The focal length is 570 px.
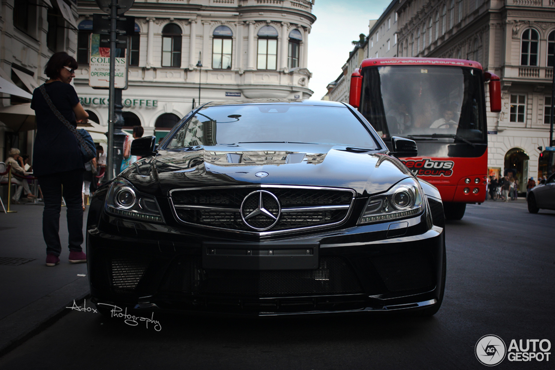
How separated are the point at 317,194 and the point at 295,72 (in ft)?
100

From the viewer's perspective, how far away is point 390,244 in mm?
2980

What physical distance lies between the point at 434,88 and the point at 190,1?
25.4 meters

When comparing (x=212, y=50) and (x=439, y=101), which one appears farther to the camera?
(x=212, y=50)

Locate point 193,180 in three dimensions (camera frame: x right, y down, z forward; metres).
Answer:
(-0.47, -0.02, 3.16)

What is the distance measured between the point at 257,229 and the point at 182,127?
2.02 m

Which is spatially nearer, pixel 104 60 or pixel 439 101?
pixel 104 60

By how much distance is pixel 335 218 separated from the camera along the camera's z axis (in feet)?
9.92

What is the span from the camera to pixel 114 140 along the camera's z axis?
9.70m

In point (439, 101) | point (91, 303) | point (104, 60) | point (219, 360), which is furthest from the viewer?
point (439, 101)

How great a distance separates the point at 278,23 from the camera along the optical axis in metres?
33.0

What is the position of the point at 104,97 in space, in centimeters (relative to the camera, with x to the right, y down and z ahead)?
(-1002, -508, 3275)

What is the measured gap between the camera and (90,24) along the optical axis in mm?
33969

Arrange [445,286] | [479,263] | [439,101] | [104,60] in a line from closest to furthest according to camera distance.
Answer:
[445,286], [479,263], [104,60], [439,101]

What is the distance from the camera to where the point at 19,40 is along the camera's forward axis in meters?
16.5

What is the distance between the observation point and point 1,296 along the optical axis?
13.0ft

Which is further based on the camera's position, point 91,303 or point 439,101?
point 439,101

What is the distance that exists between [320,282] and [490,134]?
122 feet

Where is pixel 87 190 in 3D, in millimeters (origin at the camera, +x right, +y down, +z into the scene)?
(-4870, 148, 14523)

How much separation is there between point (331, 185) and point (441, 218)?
83 cm

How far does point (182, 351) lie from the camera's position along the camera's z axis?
9.56 ft

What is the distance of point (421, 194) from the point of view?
10.8ft

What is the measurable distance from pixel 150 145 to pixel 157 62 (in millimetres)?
30365
